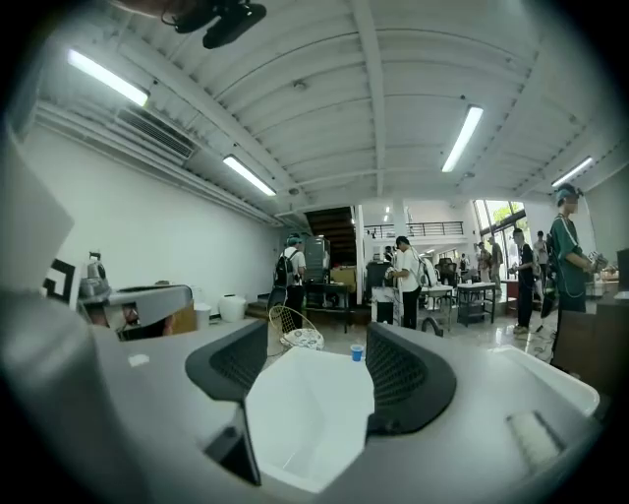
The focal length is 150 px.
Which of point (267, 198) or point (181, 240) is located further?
point (267, 198)

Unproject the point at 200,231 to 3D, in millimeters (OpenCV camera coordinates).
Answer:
(-2259, -339, 2444)

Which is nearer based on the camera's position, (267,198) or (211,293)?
(211,293)

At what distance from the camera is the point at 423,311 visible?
8.085ft

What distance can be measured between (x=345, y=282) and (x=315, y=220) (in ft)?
6.59

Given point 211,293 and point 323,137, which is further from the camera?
point 211,293

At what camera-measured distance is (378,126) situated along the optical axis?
135.5 cm

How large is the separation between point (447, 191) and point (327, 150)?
106.52 inches

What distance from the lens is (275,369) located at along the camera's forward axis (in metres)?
0.62

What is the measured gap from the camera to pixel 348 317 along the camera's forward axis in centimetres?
278.5

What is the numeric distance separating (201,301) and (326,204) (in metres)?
3.25

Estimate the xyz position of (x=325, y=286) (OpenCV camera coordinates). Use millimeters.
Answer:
(155, 696, 2691)

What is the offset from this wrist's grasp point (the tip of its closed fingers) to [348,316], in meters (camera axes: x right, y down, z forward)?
(0.626, 1.289, 2.681)

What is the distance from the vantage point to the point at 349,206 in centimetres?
356.1

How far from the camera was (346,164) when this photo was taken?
7.597 ft

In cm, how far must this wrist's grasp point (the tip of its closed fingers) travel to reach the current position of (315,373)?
76.5

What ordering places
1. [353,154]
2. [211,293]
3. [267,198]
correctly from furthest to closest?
1. [267,198]
2. [211,293]
3. [353,154]

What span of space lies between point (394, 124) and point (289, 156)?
158.8 cm

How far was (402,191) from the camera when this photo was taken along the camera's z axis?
2.79 metres

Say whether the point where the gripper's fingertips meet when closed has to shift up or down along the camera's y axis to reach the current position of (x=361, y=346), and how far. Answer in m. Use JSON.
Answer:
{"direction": "down", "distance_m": 0.509}

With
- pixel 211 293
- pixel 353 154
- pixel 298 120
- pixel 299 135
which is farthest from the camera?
pixel 211 293

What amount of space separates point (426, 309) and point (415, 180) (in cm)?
265.9

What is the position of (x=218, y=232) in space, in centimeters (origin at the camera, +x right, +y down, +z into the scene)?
(-211.2, -35.3, 283.0)

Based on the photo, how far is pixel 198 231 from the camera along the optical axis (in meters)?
2.39

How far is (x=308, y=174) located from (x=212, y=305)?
320.1 cm

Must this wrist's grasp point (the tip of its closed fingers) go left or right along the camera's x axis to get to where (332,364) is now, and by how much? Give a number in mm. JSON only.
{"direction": "right", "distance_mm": 91}

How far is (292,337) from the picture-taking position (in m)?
1.25
